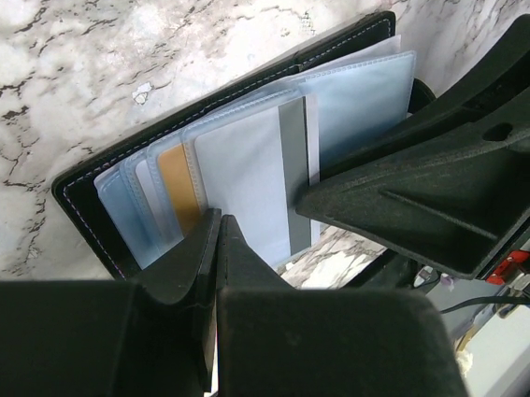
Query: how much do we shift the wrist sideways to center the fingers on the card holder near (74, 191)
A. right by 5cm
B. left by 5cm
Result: B
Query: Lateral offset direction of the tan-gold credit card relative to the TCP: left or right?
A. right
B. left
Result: B
